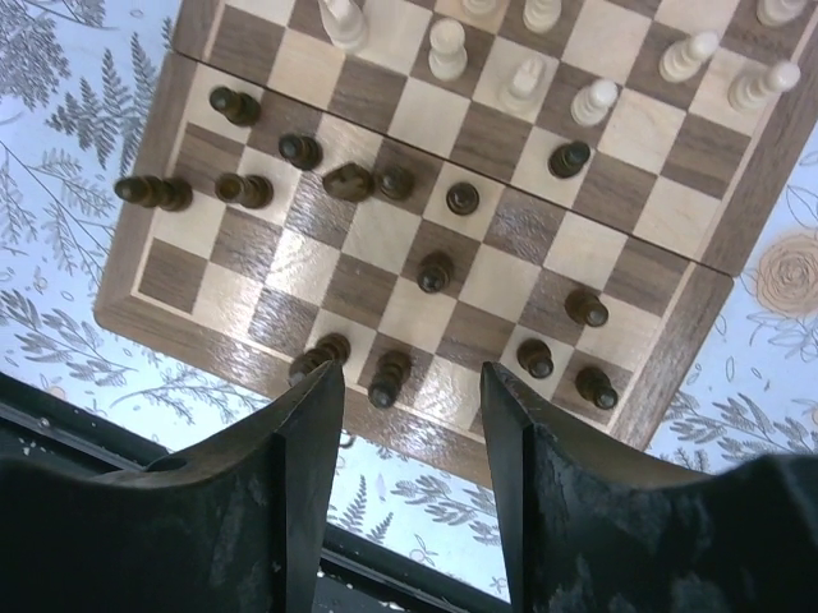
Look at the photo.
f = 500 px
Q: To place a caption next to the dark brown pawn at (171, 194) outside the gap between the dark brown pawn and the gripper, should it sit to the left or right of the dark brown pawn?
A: left
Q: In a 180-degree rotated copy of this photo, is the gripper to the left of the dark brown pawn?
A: yes
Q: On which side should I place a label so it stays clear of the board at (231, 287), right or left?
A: right
